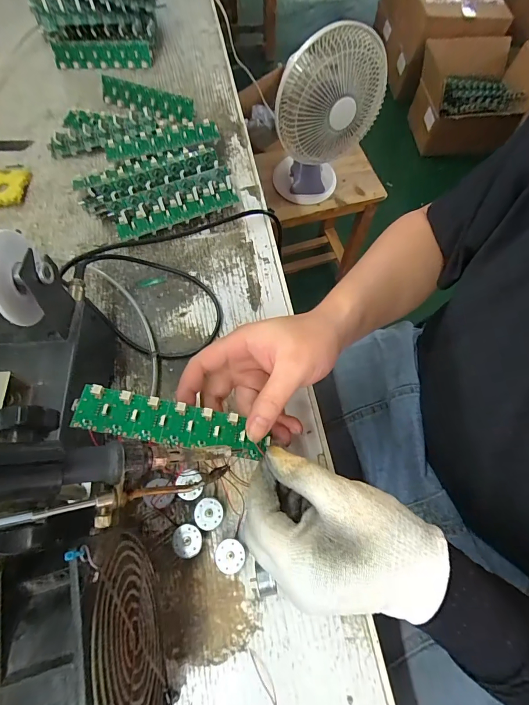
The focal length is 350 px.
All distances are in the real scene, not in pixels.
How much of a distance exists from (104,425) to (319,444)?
176 mm

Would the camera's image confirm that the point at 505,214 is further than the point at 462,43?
No

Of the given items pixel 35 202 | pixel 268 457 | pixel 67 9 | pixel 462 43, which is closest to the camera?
pixel 268 457

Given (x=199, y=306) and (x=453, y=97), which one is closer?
(x=199, y=306)

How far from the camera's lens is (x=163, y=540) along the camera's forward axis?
27.9 centimetres

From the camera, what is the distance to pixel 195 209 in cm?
38.9

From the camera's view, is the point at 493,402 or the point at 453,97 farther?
the point at 453,97

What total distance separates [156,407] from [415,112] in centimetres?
152.4

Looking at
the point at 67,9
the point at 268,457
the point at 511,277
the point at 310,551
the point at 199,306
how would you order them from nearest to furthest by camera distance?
the point at 310,551, the point at 268,457, the point at 511,277, the point at 199,306, the point at 67,9

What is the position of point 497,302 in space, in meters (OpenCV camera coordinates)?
(0.197, -0.042, 0.294)

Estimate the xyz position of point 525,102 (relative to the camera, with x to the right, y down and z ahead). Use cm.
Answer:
(86.6, -83.0, 115.3)

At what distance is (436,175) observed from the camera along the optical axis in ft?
4.274

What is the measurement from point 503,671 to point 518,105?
5.078ft

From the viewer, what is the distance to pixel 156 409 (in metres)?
0.253

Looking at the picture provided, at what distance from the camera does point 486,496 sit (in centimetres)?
35.0

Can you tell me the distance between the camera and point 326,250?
1106 mm

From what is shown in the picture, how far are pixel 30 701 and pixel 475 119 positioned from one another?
1680mm

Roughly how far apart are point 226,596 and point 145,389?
0.184 metres

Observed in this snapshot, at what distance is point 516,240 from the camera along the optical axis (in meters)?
0.276

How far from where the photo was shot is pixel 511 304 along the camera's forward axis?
0.914ft

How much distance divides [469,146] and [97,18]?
1.290 m

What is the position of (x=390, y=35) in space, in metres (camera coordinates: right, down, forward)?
(0.490, -1.232, 1.349)

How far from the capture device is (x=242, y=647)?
254mm
